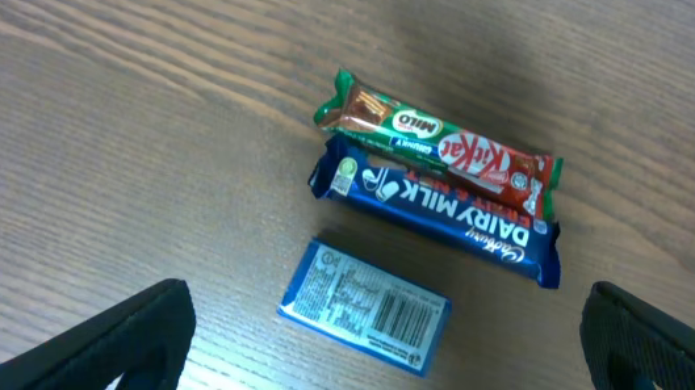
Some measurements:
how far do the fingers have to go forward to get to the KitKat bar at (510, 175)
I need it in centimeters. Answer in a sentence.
Projected onto the approach axis, the distance from the fingertips to the KitKat bar at (510, 175) comes to 13.3cm.

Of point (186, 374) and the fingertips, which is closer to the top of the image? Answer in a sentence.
The fingertips are closer to the top edge than point (186, 374).

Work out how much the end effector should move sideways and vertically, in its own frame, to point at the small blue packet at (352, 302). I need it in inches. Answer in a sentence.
In the gripper's frame, pointing the fingers straight at the small blue packet at (352, 302) calls for a shift of 0.6in left and 3.1in down.

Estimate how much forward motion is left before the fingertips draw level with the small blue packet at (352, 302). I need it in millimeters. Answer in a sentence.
In the pointing direction, the distance still to close between the jaws and the small blue packet at (352, 302) is 79mm.

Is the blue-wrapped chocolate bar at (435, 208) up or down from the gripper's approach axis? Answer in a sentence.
For pointing at the blue-wrapped chocolate bar at (435, 208), the required vertical shift in the gripper frame is down.

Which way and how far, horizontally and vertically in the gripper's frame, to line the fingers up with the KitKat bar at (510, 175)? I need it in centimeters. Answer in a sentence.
The in-plane displacement from the gripper axis to the KitKat bar at (510, 175) amounts to 6.9cm right and 4.1cm down.

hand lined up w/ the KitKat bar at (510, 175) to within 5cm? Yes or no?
No.

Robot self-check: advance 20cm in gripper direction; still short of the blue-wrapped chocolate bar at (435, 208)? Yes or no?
No.

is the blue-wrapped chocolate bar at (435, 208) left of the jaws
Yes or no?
No.

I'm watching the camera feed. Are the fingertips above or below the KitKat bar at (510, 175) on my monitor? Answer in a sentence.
The fingertips appear below the KitKat bar at (510, 175) in the image.

